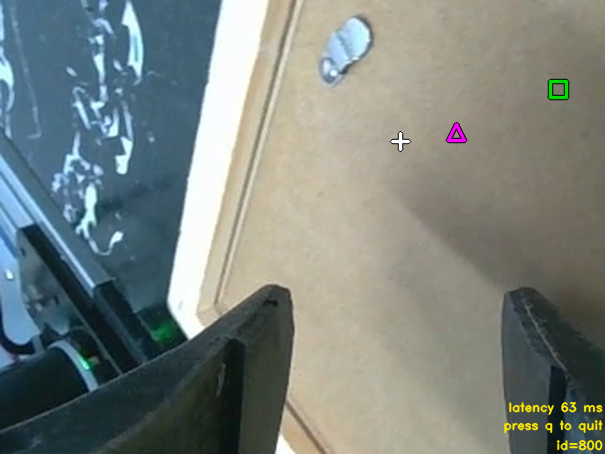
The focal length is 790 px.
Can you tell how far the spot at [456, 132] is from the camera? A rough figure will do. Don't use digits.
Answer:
fifteen centimetres
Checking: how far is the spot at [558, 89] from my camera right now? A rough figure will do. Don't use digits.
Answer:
thirteen centimetres
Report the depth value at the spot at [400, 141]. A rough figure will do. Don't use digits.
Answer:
seventeen centimetres
